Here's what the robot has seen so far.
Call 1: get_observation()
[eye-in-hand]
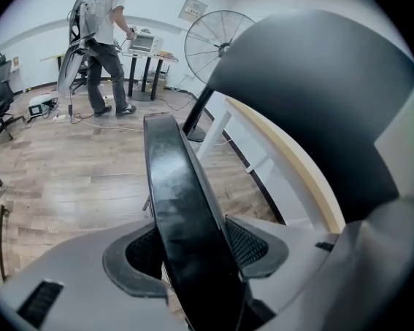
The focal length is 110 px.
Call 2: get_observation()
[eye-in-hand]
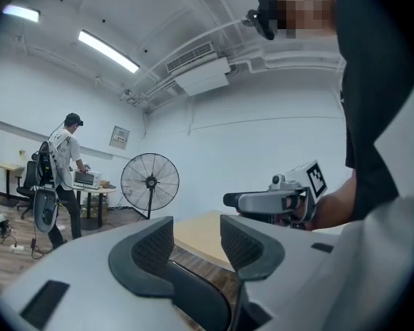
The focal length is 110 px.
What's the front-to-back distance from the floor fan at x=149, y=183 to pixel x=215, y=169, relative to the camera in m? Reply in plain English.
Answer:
The distance from the camera to pixel x=215, y=169 minus the distance to the floor fan at x=149, y=183 comes out to 0.48 m.
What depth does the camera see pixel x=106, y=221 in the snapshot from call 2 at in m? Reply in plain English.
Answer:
In camera coordinates, pixel x=106, y=221 in the snapshot from call 2 has a depth of 1.62 m.
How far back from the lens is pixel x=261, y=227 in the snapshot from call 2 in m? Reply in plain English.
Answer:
The scene depth at pixel x=261, y=227 in the snapshot from call 2 is 0.07 m.
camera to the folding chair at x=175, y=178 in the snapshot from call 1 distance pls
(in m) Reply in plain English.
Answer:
Along the camera's viewing axis, the folding chair at x=175, y=178 in the snapshot from call 1 is 0.10 m out.
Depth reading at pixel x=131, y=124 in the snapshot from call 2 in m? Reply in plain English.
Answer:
Looking through the camera, pixel x=131, y=124 in the snapshot from call 2 is about 2.70 m away.
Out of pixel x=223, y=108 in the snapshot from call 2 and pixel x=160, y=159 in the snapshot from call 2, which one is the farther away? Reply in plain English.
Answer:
Between pixel x=223, y=108 in the snapshot from call 2 and pixel x=160, y=159 in the snapshot from call 2, the greater distance from the camera belongs to pixel x=223, y=108 in the snapshot from call 2.
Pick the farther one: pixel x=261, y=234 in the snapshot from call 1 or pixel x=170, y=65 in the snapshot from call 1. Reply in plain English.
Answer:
Of pixel x=261, y=234 in the snapshot from call 1 and pixel x=170, y=65 in the snapshot from call 1, the camera is farther from pixel x=170, y=65 in the snapshot from call 1.
